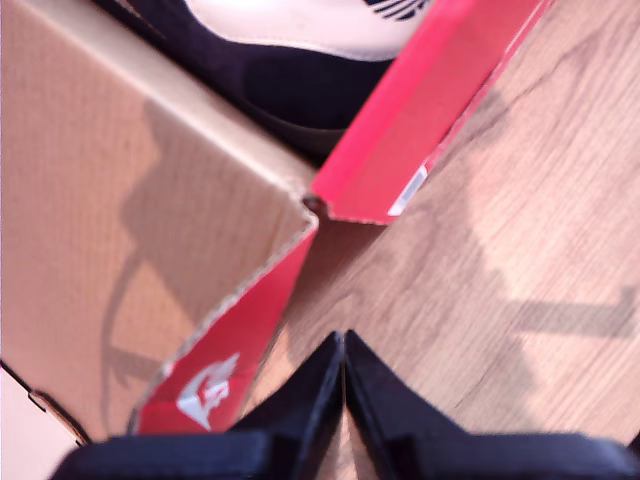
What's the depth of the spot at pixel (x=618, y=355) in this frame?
17.5 centimeters from the camera.

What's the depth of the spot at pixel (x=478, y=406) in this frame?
18.8 centimeters from the camera.

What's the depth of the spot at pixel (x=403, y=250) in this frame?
19.5 centimeters from the camera.

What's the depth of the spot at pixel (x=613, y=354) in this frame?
17.5 centimeters from the camera.

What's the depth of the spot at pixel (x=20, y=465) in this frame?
25.2 centimeters from the camera.

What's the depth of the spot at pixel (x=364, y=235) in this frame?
20.0 centimeters from the camera.

